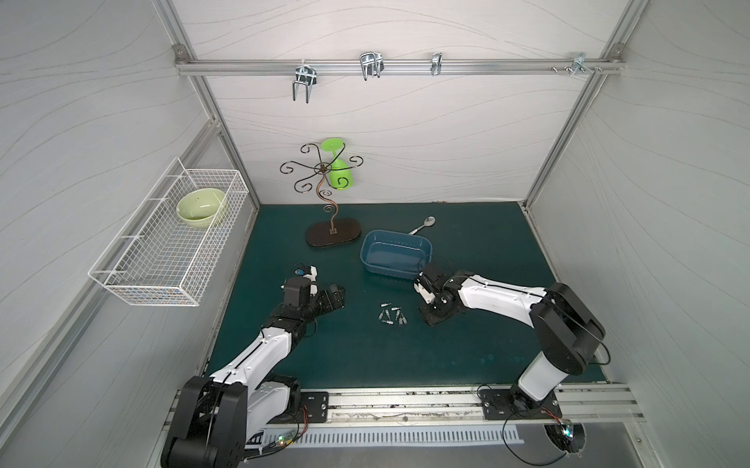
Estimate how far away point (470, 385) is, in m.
0.796
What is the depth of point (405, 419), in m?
0.733
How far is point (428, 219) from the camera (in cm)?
116.8
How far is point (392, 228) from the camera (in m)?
1.138
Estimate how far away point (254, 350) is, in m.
0.529
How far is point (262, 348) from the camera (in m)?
0.539
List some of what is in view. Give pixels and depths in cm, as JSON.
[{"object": "dark metal scroll cup stand", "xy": [322, 236], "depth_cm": 109.3}, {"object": "metal spoon", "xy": [429, 220], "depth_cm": 116.3}]
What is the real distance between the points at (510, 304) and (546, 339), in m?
0.080
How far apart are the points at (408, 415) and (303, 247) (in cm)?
66.8
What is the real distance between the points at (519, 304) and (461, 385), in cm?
40.4
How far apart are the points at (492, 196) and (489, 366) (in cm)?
70.2
